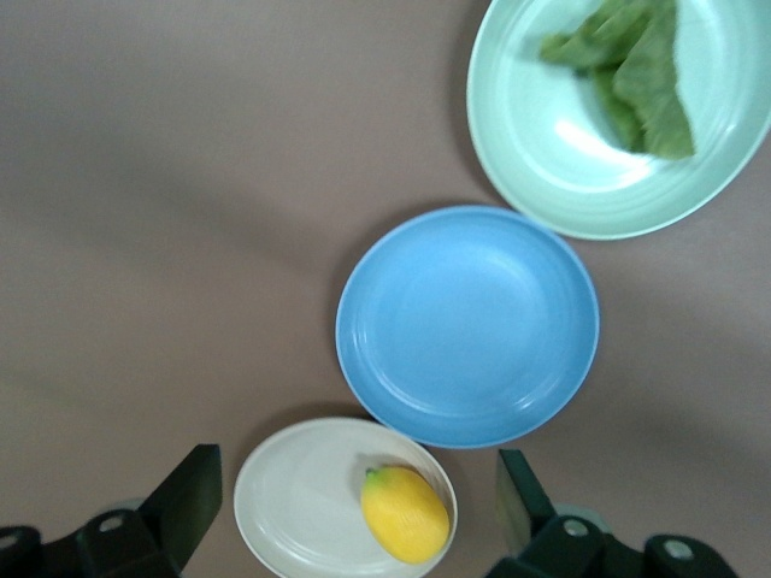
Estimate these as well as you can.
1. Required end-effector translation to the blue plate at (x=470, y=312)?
right: 74 mm, then up: 30 mm, then forward: 206 mm
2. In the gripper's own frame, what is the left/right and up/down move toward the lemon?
right: 23 mm, then down: 135 mm
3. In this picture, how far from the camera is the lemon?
approximately 378 mm
